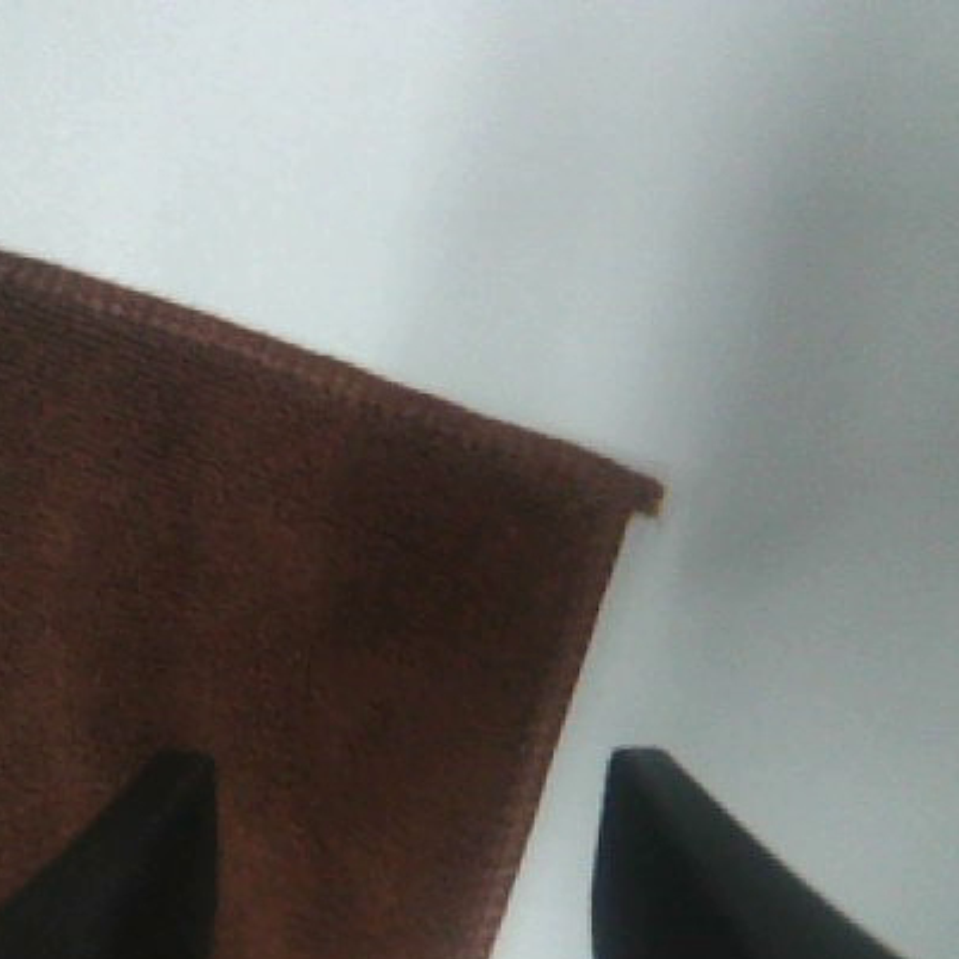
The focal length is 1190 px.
From the camera, how far is the plush brown towel at column 5, row 526 (centimeters)?
Around 17.0 centimeters.
Which way is the plush brown towel at column 5, row 526 from the fingertips, left or right, and how far (centimeters)?
From here, 5.6 centimeters left.
What vertical correction in the tool frame aligns the tool tip with the plush brown towel at column 5, row 526 (centimeters)?
It's 1.2 centimeters up.
